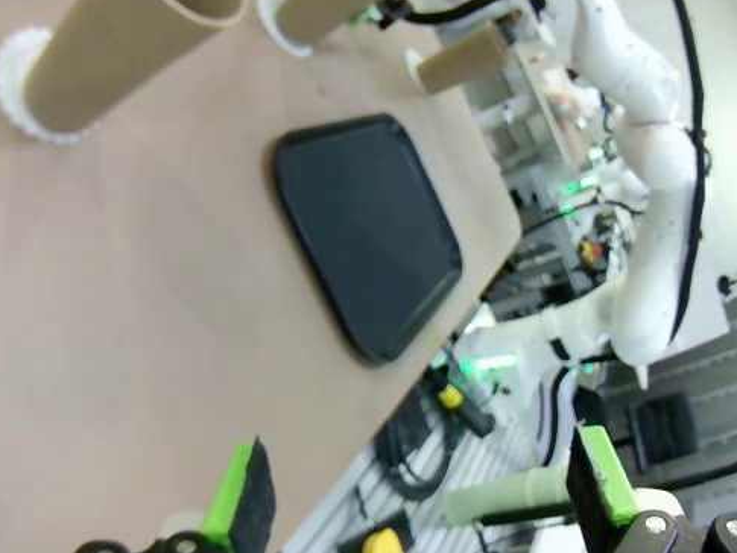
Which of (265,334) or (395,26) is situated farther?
(395,26)

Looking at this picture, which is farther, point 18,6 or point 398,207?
point 398,207

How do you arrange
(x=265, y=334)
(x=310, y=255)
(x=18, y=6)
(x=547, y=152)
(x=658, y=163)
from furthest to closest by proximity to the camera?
1. (x=547, y=152)
2. (x=658, y=163)
3. (x=310, y=255)
4. (x=265, y=334)
5. (x=18, y=6)

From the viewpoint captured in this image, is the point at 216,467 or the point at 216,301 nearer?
the point at 216,467

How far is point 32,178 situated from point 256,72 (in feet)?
0.990

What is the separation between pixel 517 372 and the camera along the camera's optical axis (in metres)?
1.051

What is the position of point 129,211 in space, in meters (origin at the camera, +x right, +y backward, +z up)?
(-0.176, -0.381, 0.047)

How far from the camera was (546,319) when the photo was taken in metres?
1.053

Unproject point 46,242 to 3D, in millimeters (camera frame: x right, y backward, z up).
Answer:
(-209, -318, 21)

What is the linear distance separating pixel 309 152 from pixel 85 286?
320 mm

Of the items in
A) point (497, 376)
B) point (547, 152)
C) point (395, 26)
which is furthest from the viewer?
point (547, 152)

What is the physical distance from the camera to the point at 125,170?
15.23 inches

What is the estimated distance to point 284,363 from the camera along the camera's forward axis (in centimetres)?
46.9

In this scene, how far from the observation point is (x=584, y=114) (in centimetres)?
220.4

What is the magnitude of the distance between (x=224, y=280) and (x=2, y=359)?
0.656 ft

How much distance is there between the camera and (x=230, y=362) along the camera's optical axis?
0.421 m

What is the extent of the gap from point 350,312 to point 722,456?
4.382 m

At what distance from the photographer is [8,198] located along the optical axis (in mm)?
301

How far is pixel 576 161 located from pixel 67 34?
226.9 cm

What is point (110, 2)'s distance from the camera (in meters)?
0.250

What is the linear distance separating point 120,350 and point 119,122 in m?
0.179

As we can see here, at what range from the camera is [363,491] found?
721mm

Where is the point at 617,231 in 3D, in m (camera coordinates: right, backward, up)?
(1.314, -2.716, 0.230)
